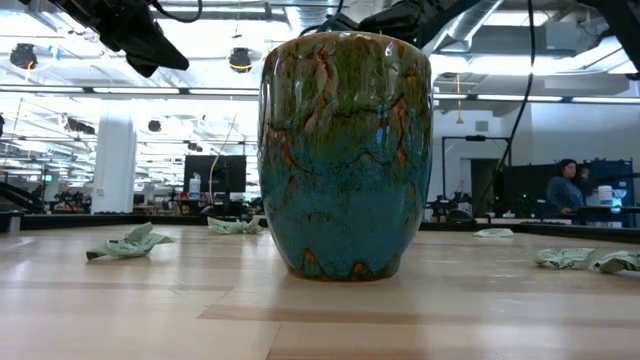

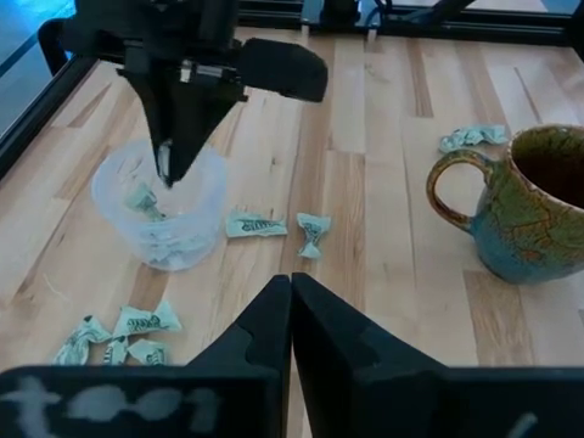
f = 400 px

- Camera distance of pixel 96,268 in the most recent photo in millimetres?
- 346 mm
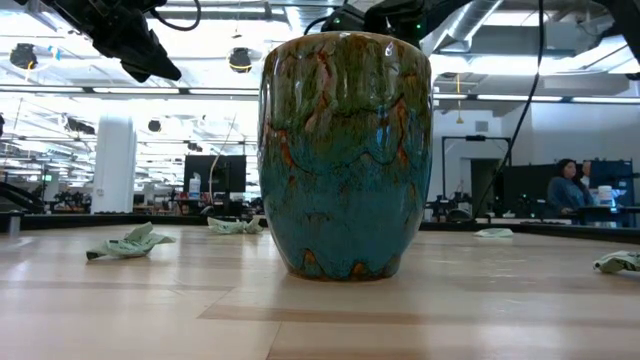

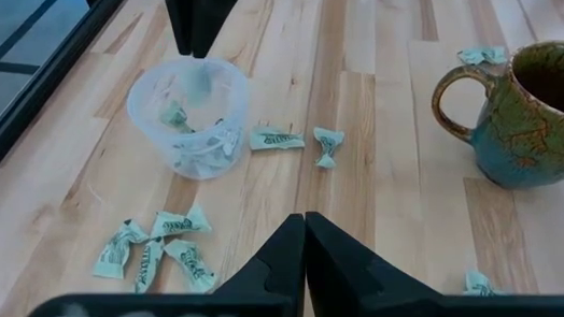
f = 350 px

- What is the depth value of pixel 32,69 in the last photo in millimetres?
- 1764 mm
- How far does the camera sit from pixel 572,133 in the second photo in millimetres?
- 326 mm
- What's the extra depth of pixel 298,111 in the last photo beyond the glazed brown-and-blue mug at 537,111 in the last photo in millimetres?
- 147 mm
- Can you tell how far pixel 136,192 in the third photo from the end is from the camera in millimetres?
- 350 mm
